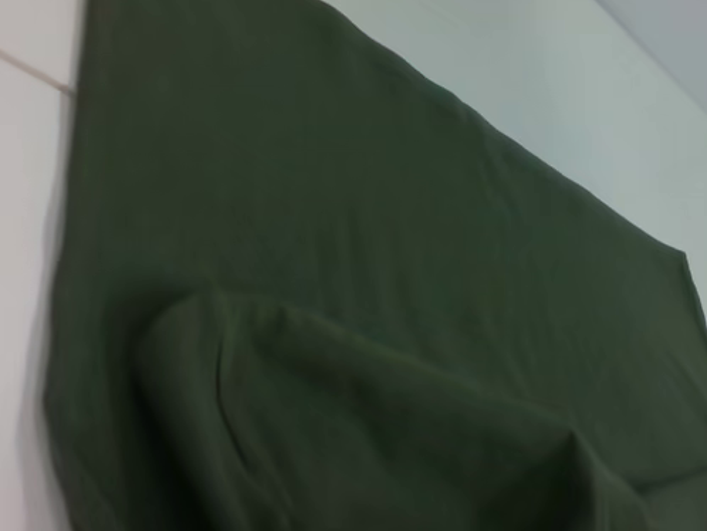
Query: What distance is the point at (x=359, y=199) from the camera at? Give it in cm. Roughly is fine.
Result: 39 cm
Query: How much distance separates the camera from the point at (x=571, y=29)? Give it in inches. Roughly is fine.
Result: 33 in
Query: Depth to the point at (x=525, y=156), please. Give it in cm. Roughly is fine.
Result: 57 cm
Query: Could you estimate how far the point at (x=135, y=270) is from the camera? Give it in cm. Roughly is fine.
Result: 28 cm
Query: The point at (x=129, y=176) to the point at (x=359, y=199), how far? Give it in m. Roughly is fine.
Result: 0.12 m
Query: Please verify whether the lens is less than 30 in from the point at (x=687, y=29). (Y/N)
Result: N
